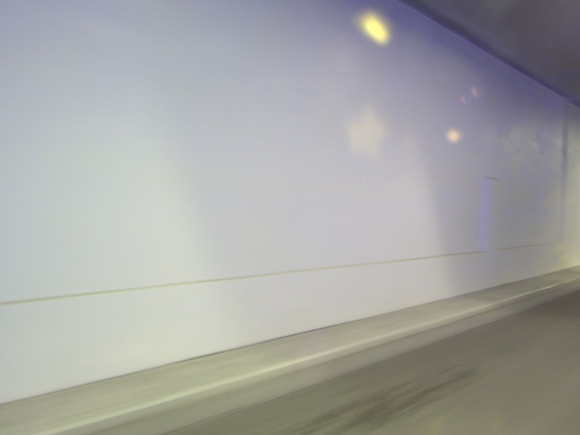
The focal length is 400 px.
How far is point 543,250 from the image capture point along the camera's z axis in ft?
29.8

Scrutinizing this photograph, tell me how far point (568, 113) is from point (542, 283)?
4.71 meters

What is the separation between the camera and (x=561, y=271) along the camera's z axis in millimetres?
9362

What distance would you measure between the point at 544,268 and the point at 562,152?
299 cm

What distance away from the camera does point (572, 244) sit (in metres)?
10.5

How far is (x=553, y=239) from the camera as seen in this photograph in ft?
31.2

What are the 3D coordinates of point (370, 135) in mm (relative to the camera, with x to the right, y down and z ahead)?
(1178, -1069, 5393)

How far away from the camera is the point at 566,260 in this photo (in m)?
10.1

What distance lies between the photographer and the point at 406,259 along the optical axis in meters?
5.90

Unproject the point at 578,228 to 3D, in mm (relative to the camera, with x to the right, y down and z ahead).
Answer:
(8228, 284, 10729)

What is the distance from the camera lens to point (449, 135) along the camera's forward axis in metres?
6.49

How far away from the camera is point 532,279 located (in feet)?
27.5

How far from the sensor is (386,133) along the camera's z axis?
5.54 m

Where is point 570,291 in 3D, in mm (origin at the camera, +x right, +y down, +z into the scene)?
(5590, 1399, 7514)
